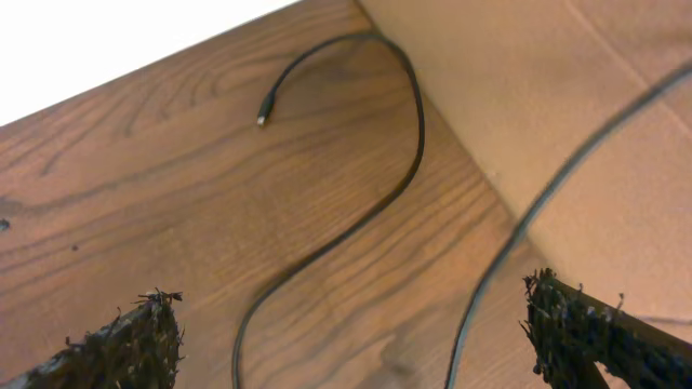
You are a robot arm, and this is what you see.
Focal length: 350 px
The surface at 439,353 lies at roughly 298 mm from the camera.
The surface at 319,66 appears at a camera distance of 368 mm.
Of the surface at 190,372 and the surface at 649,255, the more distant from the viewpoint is the surface at 190,372.
